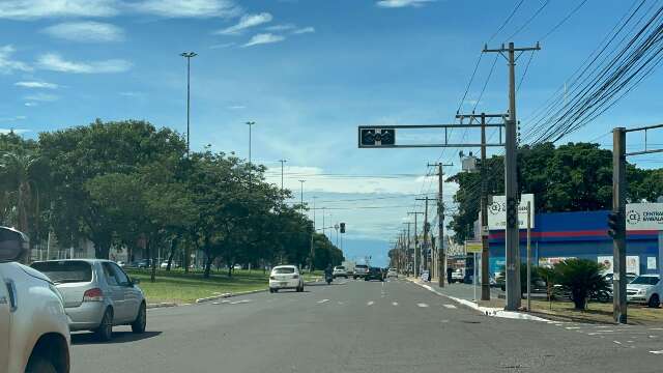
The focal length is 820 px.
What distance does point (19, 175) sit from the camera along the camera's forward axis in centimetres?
5334

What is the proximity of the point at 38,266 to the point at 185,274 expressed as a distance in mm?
61197

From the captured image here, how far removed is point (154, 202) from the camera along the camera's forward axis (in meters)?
56.5

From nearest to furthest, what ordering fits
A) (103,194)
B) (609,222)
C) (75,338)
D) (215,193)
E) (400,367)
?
(400,367) → (75,338) → (609,222) → (103,194) → (215,193)

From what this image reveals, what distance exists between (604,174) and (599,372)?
6285cm

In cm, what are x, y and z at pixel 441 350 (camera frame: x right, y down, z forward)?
(211, 314, 1576)

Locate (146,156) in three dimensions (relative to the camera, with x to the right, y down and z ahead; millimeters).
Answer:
(-15079, -2408, 67250)

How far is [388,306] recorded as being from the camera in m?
33.7

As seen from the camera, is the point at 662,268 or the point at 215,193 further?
the point at 215,193

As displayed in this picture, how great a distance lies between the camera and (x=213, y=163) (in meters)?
72.5

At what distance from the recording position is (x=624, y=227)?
26.4m

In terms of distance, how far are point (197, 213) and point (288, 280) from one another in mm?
15768

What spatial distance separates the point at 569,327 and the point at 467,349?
8191mm

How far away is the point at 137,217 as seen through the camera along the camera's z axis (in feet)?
192

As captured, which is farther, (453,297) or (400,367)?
(453,297)

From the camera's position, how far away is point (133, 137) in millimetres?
66125

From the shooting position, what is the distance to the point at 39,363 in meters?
6.00

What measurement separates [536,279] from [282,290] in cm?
1830

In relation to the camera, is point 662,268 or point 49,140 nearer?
point 662,268

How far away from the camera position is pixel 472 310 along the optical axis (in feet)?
107

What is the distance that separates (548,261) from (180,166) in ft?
103

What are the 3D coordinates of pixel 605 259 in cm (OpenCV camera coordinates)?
(1979, 527, 5956)

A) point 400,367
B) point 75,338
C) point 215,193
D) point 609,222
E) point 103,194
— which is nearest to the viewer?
point 400,367
